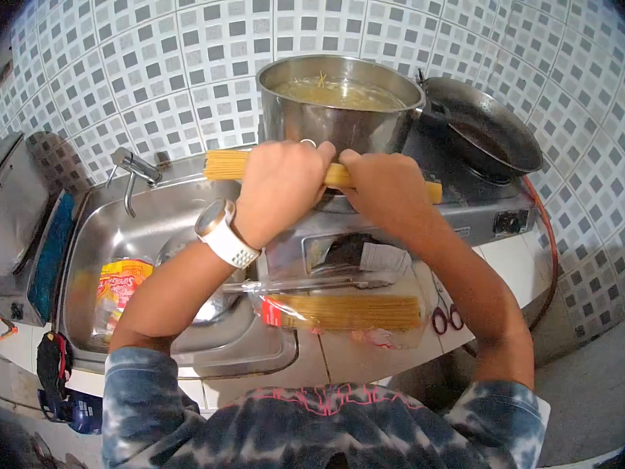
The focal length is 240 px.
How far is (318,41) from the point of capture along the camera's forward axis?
404 mm

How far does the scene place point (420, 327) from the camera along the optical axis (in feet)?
1.16

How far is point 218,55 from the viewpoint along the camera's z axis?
0.38 metres

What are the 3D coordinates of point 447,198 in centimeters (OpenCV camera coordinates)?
(25.9, -6.9, 41.0)

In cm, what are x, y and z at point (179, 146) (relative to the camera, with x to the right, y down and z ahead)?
(-35.6, -23.2, 54.2)

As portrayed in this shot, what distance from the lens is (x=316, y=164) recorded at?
20.3 centimetres

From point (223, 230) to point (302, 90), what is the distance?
1.115 feet

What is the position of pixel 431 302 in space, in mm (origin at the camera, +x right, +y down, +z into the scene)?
(214, 122, 384)

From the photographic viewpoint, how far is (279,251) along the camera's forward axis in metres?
0.37

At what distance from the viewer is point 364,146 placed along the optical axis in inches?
14.34

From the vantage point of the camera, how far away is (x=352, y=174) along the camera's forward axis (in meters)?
0.23

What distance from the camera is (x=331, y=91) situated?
15.65 inches

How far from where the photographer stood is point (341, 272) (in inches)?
15.25

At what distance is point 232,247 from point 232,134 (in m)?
0.49

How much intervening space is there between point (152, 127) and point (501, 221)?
0.87 metres

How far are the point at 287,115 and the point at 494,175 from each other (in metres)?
0.50

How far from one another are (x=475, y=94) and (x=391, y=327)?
0.69 metres

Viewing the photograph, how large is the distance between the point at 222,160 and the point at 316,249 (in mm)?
200
